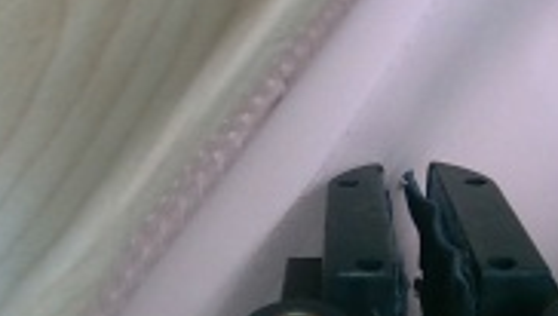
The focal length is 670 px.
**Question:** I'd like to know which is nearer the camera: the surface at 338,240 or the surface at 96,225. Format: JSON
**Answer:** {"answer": "surface at 338,240"}

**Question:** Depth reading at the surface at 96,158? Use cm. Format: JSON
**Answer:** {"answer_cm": 20.9}

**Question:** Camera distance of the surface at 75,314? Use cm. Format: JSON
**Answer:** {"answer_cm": 19.8}

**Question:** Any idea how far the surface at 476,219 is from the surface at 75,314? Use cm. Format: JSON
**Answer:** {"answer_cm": 14.1}

